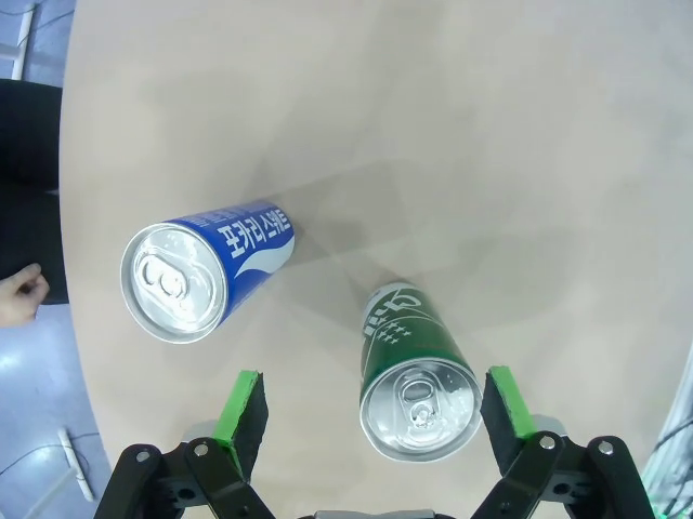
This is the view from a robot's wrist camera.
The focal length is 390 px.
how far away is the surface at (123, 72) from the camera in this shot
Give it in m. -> Estimated at 0.258 m.
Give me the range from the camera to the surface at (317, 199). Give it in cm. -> Maybe 26.7 cm.
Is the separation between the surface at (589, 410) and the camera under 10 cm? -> No.
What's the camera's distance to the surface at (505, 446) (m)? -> The depth is 0.101 m.
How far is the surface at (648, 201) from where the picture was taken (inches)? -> The camera is 9.6 in from the surface at (648, 201).
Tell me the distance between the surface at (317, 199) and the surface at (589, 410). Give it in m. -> roughly 0.293 m
